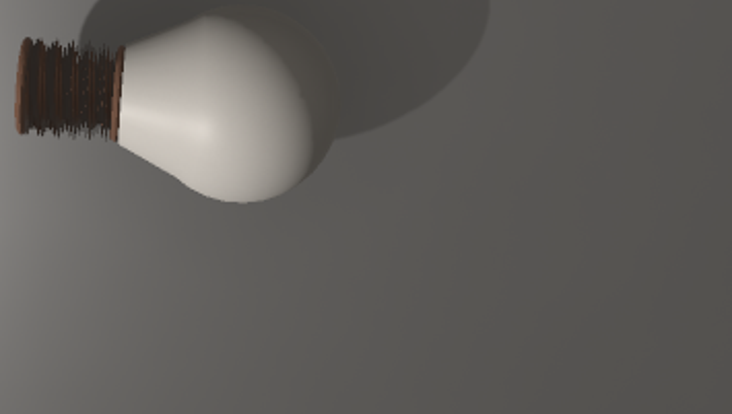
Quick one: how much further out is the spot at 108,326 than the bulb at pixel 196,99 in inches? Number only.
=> 2.6
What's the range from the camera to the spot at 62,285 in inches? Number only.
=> 13.4
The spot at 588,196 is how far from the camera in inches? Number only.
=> 14.1
